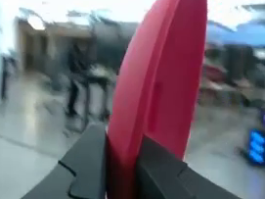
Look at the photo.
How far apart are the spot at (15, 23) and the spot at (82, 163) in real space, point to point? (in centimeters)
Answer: 542.5 centimeters
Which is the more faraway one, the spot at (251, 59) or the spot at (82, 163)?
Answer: the spot at (251, 59)
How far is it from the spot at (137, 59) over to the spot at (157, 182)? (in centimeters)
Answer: 3.3 centimeters
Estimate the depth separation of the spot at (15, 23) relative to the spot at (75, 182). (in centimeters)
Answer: 491.6 centimeters
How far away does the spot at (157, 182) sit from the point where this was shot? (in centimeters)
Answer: 7.1 centimeters
